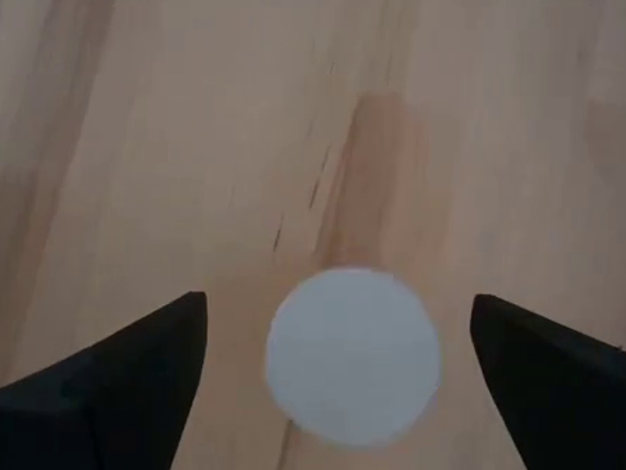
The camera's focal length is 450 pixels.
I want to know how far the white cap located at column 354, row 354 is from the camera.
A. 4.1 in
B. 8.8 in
A.
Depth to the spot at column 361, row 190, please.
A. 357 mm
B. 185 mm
B.
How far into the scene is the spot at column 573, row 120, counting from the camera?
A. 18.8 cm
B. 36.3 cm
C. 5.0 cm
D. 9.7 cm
A.
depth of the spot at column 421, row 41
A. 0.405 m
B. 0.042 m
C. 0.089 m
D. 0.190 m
D.
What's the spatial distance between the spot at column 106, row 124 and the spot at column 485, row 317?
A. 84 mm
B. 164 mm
B.
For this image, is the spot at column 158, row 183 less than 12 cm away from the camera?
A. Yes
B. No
B.
